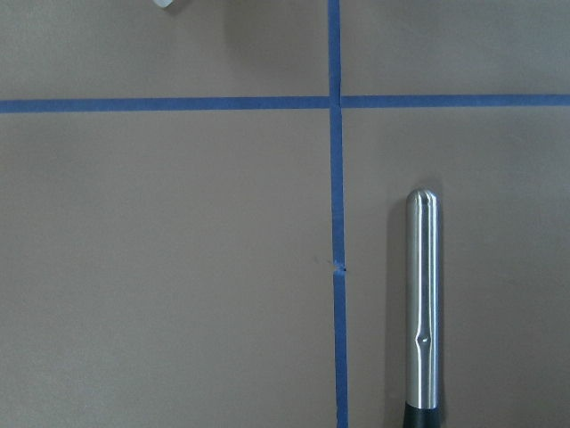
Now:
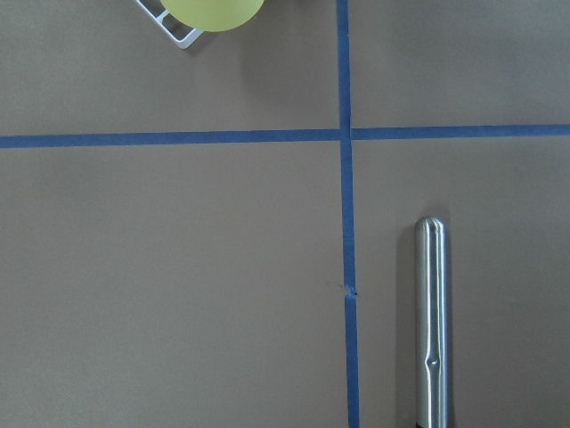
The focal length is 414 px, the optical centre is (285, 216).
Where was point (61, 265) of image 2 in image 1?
[33, 239]
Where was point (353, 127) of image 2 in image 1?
[343, 94]
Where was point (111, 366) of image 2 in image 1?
[88, 345]
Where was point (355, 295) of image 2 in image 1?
[344, 271]
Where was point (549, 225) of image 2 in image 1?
[544, 199]
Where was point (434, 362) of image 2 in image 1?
[424, 340]
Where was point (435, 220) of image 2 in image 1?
[427, 192]
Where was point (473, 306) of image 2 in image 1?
[465, 282]
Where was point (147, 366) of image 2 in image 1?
[126, 345]
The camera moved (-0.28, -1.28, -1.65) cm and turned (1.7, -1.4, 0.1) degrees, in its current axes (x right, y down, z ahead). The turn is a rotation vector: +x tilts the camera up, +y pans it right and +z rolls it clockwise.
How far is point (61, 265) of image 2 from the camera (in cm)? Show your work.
In image 1: (33, 239)
Lens distortion: small
With the camera's turn undone = (33, 239) rotated by (-1.7, 1.4, -0.1) degrees = (46, 251)
Disparity in x = 46 − 61 = -15 px
Pixels from centre = 46 − 285 = -239 px
Depth = (focal length × move right − pixels from centre × move ahead) ÷ disparity = (414 × (-0.28) − (-239) × (-1.65)) ÷ (-15) = (-115.92 − 394.35) ÷ (-15) = -510.27 ÷ (-15) = 34.0 cm
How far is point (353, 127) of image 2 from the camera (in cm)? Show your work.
In image 1: (343, 94)
Lens distortion: small
With the camera's turn undone = (343, 94) rotated by (-1.7, 1.4, -0.1) degrees = (353, 107)
Disparity in y = 107 − 127 = -20 px
Pixels from centre = 107 − 216 = -109 px
Depth = (focal length × move down − pixels from centre × move ahead) ÷ disparity = (414 × (-1.28) − (-109) × (-1.65)) ÷ (-20) = (-529.92 − 179.85) ÷ (-20) = -709.77 ÷ (-20) = 35.5 cm
